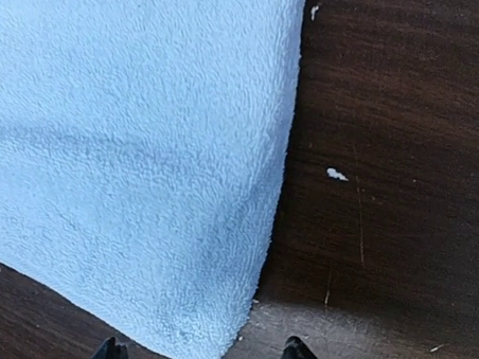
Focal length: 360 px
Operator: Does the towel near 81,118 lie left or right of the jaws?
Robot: Left.
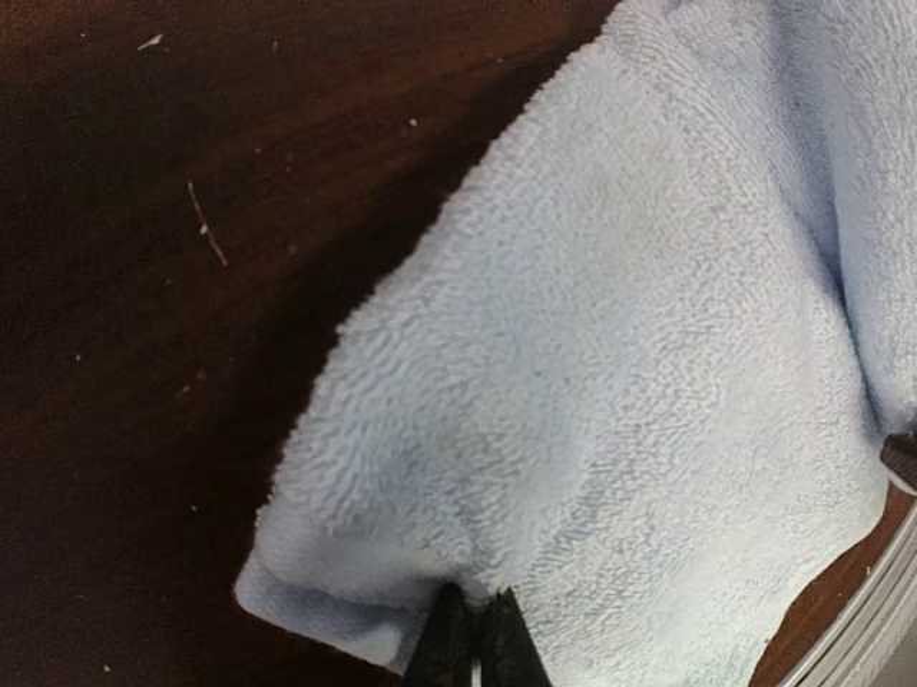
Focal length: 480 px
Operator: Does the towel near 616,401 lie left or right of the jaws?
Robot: Right.
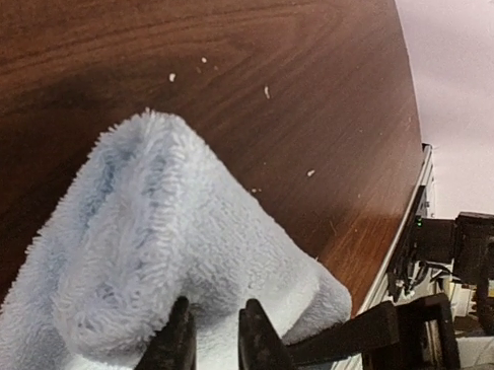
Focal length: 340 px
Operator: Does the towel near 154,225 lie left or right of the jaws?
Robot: Left.
